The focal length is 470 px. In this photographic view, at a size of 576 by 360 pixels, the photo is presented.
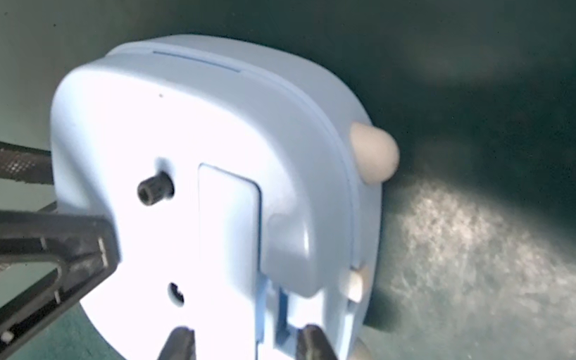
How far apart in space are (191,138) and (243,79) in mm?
18

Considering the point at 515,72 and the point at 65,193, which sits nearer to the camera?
the point at 515,72

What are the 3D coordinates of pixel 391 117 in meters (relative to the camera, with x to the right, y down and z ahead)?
(0.026, -0.016, 0.123)

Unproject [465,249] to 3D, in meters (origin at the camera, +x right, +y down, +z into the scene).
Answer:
(0.043, 0.014, 0.128)

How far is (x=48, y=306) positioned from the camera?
134 mm

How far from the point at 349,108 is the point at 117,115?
0.199ft

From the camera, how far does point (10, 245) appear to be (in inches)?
4.75

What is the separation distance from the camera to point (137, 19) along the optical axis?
15.3 cm

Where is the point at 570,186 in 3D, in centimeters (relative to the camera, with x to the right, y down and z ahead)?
(5.9, 0.0, 11.0)

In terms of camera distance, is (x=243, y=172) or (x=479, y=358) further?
(x=479, y=358)

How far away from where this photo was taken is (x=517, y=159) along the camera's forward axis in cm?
11.3

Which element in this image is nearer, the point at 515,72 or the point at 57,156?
the point at 515,72

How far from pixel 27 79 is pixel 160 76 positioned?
0.405 ft

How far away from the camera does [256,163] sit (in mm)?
106

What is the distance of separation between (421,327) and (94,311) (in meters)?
0.099

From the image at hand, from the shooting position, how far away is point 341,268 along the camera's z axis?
0.389ft

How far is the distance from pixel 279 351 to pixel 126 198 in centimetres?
5.4

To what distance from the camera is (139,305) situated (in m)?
0.143

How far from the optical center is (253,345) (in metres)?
0.125

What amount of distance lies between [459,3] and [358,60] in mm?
26

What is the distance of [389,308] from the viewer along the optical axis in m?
0.146
